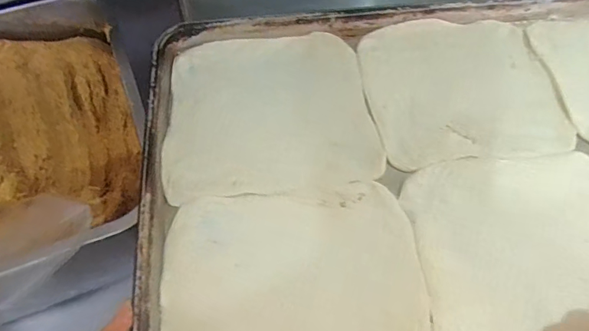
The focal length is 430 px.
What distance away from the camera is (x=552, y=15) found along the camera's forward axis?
51.0 centimetres

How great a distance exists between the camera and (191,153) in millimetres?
396

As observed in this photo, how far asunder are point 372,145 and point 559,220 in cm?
16.9

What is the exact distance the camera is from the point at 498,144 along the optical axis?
403 millimetres

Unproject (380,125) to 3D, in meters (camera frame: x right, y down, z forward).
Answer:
(0.083, -0.039, 0.417)

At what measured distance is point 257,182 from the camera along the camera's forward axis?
38.1cm

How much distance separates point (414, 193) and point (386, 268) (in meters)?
0.074

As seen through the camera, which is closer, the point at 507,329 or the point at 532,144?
the point at 507,329

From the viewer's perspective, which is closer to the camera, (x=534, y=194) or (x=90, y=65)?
(x=534, y=194)

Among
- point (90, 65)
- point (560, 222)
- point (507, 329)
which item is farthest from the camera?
point (90, 65)

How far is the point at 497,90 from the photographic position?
441mm

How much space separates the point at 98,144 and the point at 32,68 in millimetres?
125

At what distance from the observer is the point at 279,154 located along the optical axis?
403 mm

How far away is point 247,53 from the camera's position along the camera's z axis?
472 mm

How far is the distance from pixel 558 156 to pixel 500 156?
5.6 cm

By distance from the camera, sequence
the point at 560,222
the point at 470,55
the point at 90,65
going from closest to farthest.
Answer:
the point at 560,222 → the point at 470,55 → the point at 90,65

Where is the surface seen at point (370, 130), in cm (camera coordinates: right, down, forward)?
(7.3, -3.4, 41.4)

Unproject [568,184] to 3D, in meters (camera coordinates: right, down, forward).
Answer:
(0.242, 0.017, 0.383)

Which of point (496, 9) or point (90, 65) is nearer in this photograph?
point (496, 9)

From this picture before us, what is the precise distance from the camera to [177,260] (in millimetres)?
340

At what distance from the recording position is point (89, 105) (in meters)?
0.541

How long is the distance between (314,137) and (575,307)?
9.91 inches

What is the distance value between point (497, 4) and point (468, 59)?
0.082 metres
